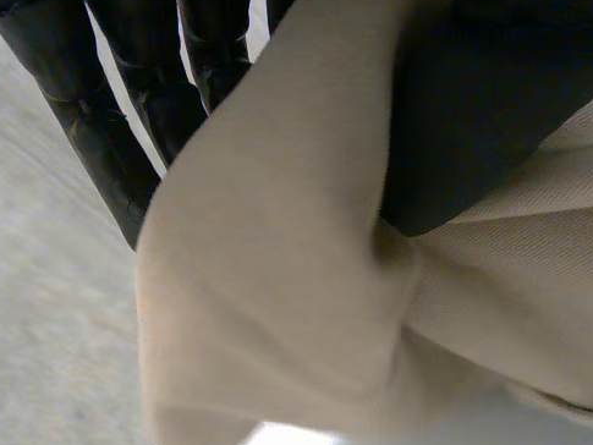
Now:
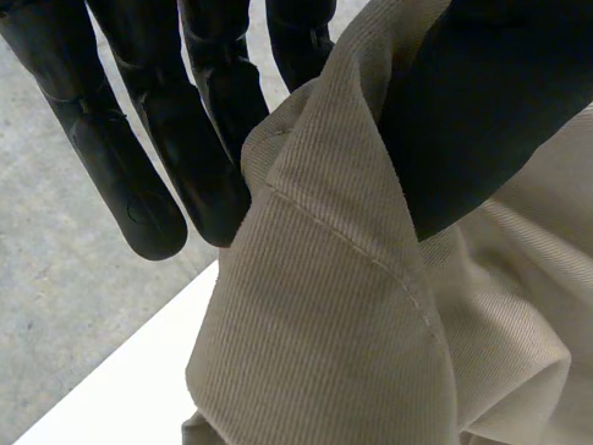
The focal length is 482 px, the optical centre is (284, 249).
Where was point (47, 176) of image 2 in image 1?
[62, 252]
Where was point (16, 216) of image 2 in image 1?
[40, 302]
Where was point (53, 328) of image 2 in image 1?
[103, 412]
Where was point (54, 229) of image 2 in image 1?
[82, 306]
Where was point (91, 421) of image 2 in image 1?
out of view
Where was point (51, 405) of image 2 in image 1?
out of view
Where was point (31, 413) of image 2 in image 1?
out of view
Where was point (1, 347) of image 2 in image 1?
out of view
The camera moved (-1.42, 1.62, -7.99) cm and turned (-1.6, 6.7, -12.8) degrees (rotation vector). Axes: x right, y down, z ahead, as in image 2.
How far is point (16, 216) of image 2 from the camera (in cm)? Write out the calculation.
In image 1: (40, 302)
Lens distortion: small
Without the rotation = (40, 302) rotated by (1.6, -6.7, 12.8) degrees = (-40, 226)
Shift in x = -40 - 16 = -56 px
Pixels from centre = -40 - 284 = -324 px
Depth = (focal length * move right - pixels from centre * move ahead) / shift = (482 * (-1.42) - (-324) * (-7.99)) / (-56) = (-684.44 - 2588.76) / (-56) = -3273.2 / (-56) = 58.4 cm
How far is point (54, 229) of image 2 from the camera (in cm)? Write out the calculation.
In image 1: (82, 306)
Lens distortion: small
Without the rotation = (82, 306) rotated by (1.6, -6.7, 12.8) degrees = (6, 240)
Shift in x = 6 - 54 = -48 px
Pixels from centre = 6 - 284 = -278 px
Depth = (focal length * move right - pixels from centre * move ahead) / shift = (482 * (-1.42) - (-278) * (-7.99)) / (-48) = (-684.44 - 2221.22) / (-48) = -2905.66 / (-48) = 60.5 cm
